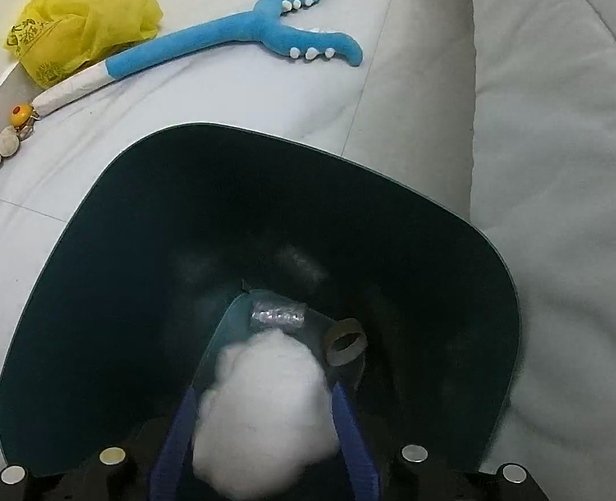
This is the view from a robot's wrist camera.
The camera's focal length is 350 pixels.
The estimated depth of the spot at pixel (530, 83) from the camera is 18.2 centimetres.
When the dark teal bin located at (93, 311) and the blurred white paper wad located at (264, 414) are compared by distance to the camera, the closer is the blurred white paper wad.
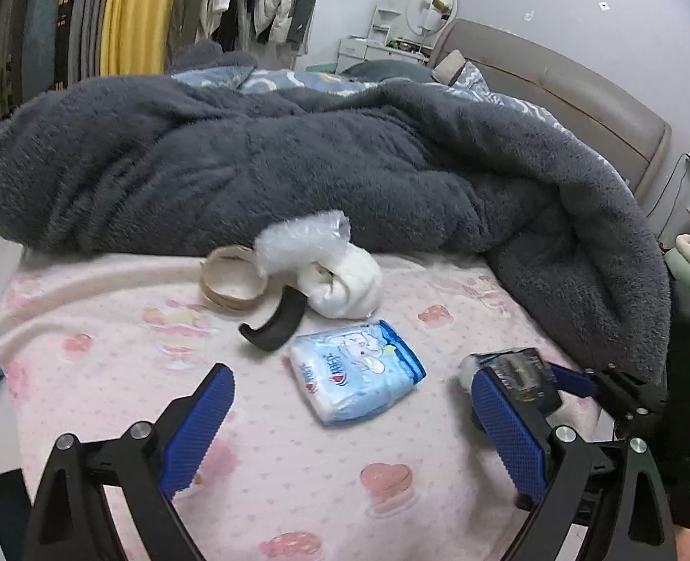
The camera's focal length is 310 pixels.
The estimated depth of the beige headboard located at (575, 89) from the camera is 103.4 centimetres.
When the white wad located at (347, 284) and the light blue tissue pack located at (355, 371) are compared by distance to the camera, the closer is the light blue tissue pack.
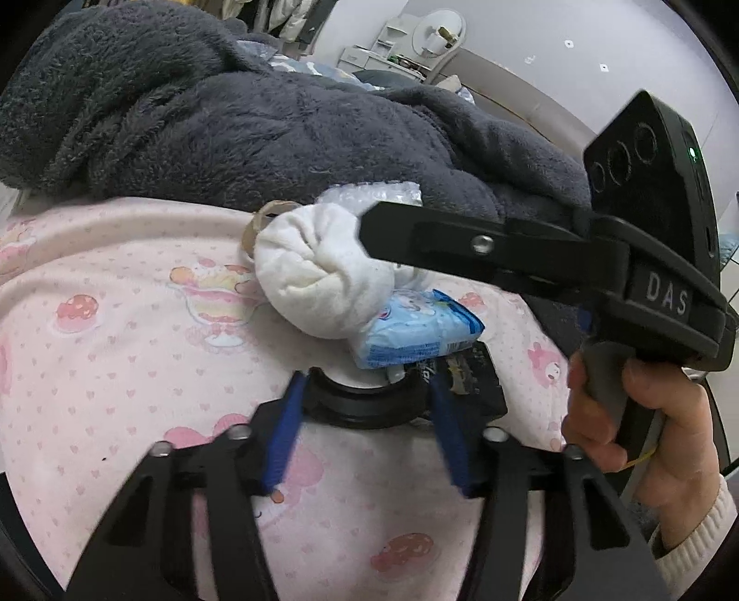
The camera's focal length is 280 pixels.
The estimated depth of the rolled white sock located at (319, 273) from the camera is 10.8 centimetres.
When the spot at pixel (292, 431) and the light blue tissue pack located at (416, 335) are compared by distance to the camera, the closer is the spot at pixel (292, 431).
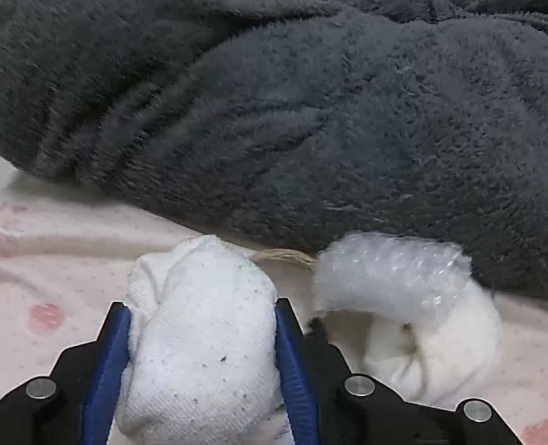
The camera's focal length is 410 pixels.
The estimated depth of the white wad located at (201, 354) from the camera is 9.9 centimetres.
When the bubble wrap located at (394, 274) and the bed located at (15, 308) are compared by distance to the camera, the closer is the bubble wrap.
